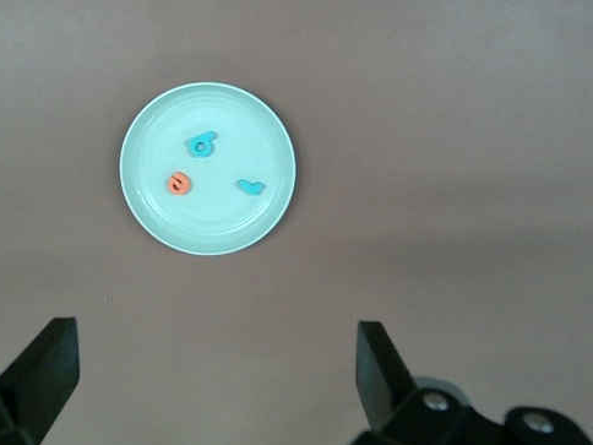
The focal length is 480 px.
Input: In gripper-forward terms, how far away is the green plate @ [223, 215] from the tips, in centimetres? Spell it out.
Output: Forty centimetres
